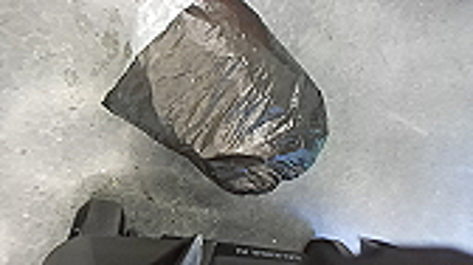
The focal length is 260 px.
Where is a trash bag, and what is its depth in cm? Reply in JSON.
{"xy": [226, 100], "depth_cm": 34.6}
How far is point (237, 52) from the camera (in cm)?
33.8
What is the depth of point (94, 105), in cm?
48.0
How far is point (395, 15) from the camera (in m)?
0.813
